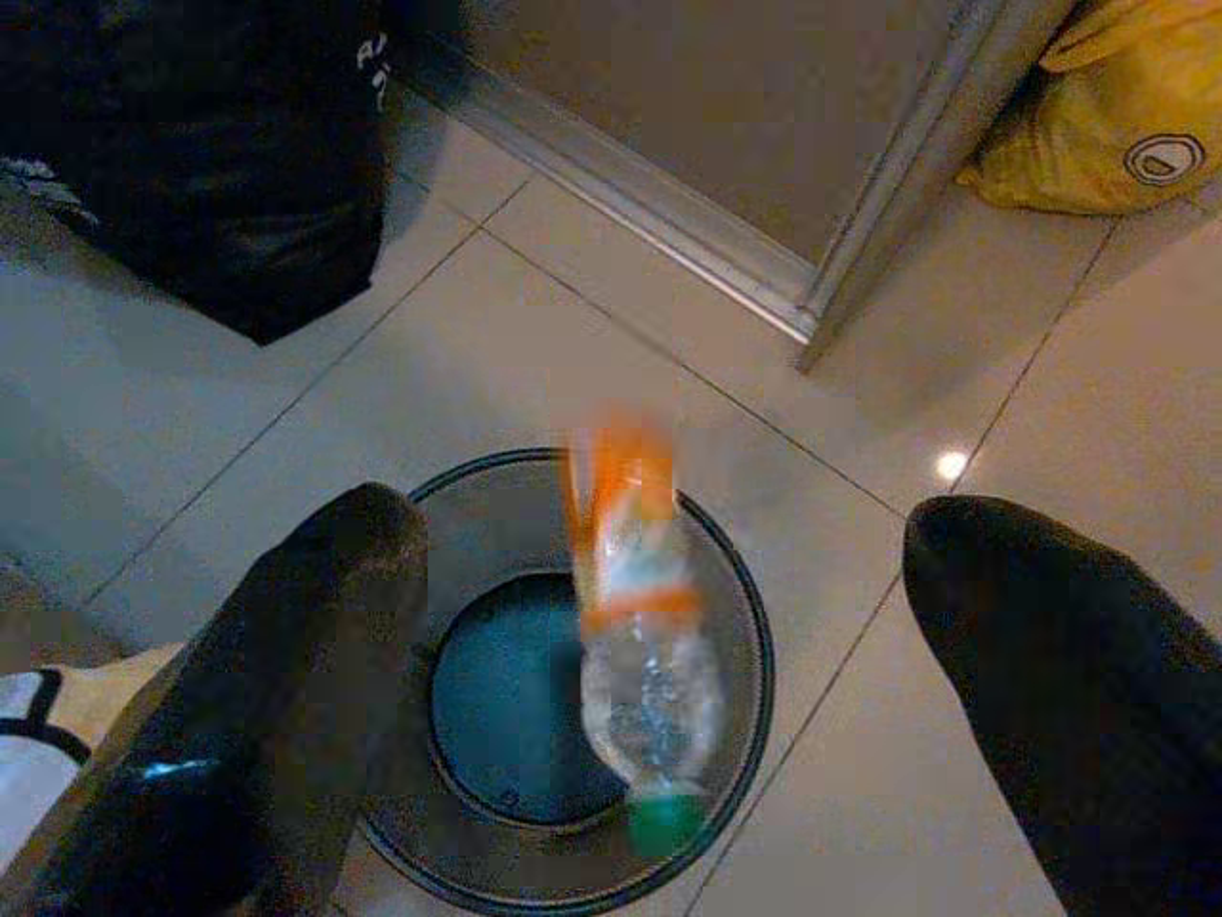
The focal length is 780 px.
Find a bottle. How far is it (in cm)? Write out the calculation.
Pixel: (652, 682)
Endpoints: (583, 643), (703, 634)
Span in the image = sqrt((703 - 583)**2 + (643 - 634)**2) = 120 px
Real span ~ 6.0 cm
Depth = focal length * real span / span in the image = 780 * 6.0 / 120 = 39.0 cm
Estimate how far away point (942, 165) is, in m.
0.531
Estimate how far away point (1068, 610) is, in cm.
7.1
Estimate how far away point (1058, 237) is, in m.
0.809
